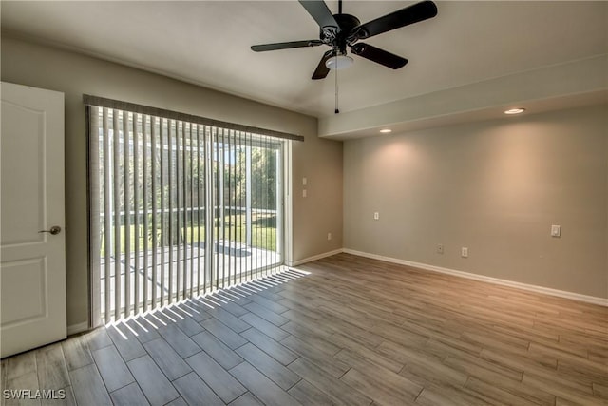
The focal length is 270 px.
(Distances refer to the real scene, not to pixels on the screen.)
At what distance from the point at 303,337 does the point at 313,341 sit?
12 centimetres

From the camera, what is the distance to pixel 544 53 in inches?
102

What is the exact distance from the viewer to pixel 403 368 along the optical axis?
2.06m

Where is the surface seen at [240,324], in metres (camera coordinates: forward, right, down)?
(2.72, -0.63, 1.21)

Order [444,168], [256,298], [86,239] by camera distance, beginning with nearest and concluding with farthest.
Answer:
[86,239] < [256,298] < [444,168]

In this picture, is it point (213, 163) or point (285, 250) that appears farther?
point (285, 250)

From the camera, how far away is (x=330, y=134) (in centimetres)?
484

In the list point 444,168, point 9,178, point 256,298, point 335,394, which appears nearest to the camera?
point 335,394

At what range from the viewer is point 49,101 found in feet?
7.57

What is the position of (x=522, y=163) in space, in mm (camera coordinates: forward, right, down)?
(3592, 2884, -525)

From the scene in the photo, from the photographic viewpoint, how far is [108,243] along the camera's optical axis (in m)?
2.69

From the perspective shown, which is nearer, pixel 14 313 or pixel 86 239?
pixel 14 313

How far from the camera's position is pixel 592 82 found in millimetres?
2650

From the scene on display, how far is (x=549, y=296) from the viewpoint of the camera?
3.40m

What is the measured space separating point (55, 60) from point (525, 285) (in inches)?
228

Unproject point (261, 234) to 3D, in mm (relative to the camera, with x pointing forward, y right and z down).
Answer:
(4168, -646, 479)

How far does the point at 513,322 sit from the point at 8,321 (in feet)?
14.7

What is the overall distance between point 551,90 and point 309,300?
3.47m

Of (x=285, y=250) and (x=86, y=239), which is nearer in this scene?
(x=86, y=239)

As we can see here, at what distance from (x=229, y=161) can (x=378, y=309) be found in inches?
102

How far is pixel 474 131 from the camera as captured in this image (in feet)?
12.9

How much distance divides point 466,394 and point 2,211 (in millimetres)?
3662

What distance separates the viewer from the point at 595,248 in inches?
126
